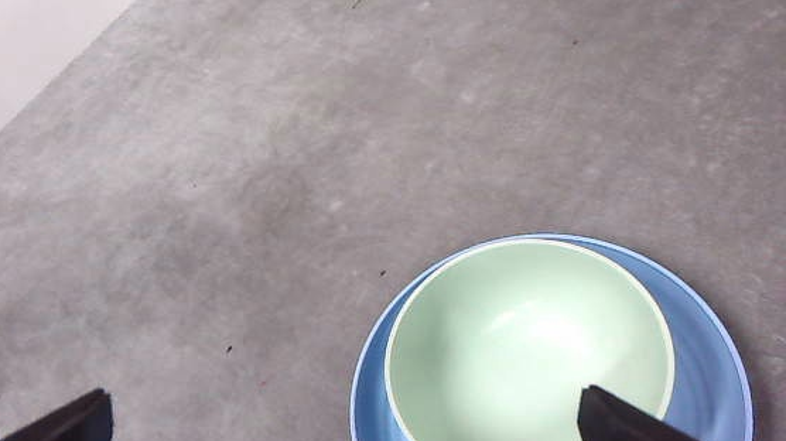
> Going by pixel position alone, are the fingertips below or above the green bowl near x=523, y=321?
below
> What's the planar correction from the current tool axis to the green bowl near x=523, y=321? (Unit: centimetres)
10.6 cm to the right; 10.2 cm down
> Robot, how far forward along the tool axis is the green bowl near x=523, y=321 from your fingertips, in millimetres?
approx. 234 mm
